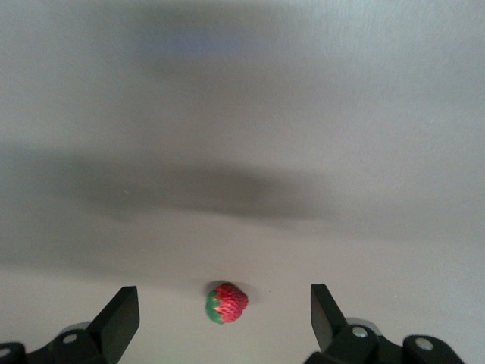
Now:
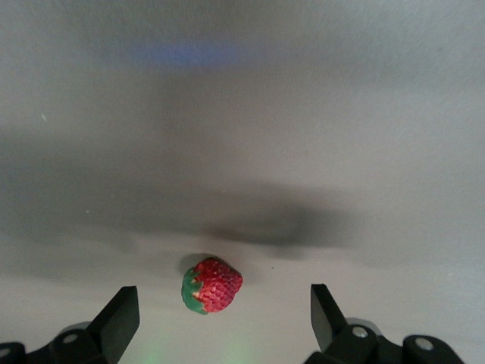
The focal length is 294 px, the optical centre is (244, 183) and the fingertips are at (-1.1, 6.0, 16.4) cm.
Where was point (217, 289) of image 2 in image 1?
[231, 305]
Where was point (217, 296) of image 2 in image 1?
[231, 310]
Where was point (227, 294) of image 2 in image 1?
[238, 309]
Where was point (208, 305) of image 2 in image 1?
[224, 317]
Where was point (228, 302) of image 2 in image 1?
[239, 315]
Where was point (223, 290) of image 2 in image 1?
[236, 306]
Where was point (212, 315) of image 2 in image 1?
[227, 325]
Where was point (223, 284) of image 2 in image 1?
[235, 302]
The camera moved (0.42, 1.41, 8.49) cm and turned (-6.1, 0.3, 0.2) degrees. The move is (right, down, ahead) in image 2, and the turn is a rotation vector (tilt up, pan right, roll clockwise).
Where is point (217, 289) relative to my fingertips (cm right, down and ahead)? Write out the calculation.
In image 1: (231, 305)
Lens distortion: small
Corrected for the turn = (231, 305) rotated by (6.1, -0.3, -0.2) degrees = (230, 270)
Disparity in y = 270 - 289 = -19 px
Pixels from centre = 270 - 183 = 87 px
Depth = (focal length * move down - pixels from centre * move ahead) / disparity = (294 * 1.41 - 87 * 8.49) / (-19) = (414.54 - 738.63) / (-19) = -324.09 / (-19) = 17.1 cm
Right of the camera = (x - centre x) * depth / focal length = (217 - 244) * 17.1 / 294 = -1.6 cm
Down from the camera = (y - centre y) * depth / focal length = (289 - 183) * 17.1 / 294 = 6.2 cm
From the fingertips = (right, down, depth) - fingertips = (-1.6, 6.2, 17.1) - (-1.1, 6.0, 16.4) = (-0.5, 0.2, 0.7) cm
If I closed now, would that point be between the fingertips? maybe
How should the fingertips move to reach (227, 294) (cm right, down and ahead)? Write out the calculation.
In image 1: (238, 309)
Lens distortion: small, but the point shifts too little to triangulate reliably
Estimated depth: about 18.1 cm
Right of the camera = (x - centre x) * depth / focal length = (227 - 244) * 18.1 / 294 = -1.0 cm
Down from the camera = (y - centre y) * depth / focal length = (294 - 183) * 18.1 / 294 = 6.8 cm
From the fingertips = (right, down, depth) - fingertips = (-1.0, 6.8, 18.1) - (-1.1, 6.0, 16.4) = (0.1, 0.8, 1.7) cm
If I closed now, would that point be between the fingertips? no
